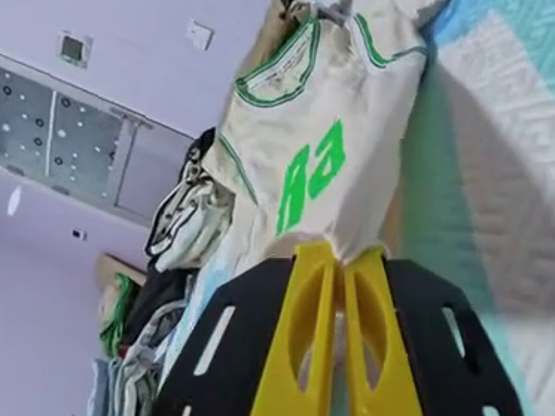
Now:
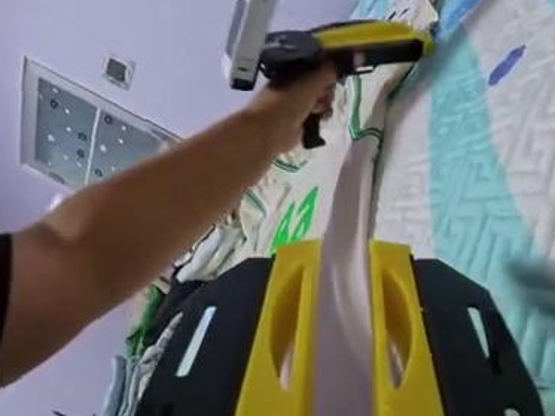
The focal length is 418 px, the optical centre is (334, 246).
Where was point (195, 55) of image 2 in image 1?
[157, 24]
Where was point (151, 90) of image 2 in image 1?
[109, 66]
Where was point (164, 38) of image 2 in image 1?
[123, 10]
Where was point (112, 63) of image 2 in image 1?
[67, 41]
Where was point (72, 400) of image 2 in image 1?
[51, 404]
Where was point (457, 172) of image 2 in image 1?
out of view
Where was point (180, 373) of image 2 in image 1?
on the gripper
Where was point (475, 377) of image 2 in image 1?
on the gripper
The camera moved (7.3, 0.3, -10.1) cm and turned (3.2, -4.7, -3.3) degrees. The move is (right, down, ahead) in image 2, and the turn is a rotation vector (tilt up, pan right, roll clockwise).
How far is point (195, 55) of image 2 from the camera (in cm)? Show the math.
Match in image 1: (157, 24)
Lens distortion: too large to triangulate
Depth by eye ~ 169.8 cm
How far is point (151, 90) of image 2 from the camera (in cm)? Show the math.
Match in image 1: (109, 66)
Lens distortion: too large to triangulate
Depth by eye ~ 184.1 cm
